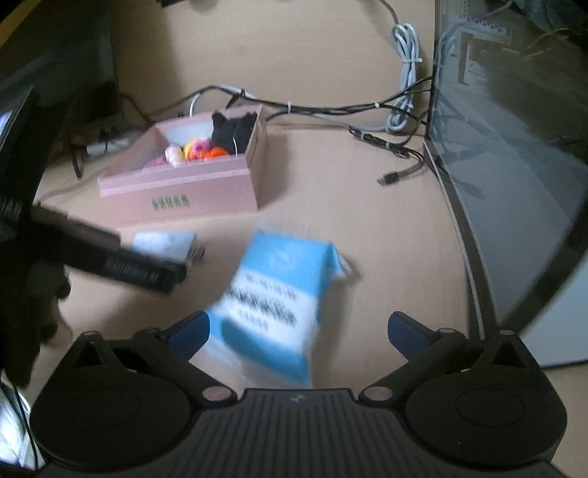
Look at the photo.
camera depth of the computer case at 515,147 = 5.4 in
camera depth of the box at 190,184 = 10.5 in
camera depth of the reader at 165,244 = 10.1 in
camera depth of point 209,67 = 16.5 in
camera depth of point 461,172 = 9.3 in
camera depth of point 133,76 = 17.3 in
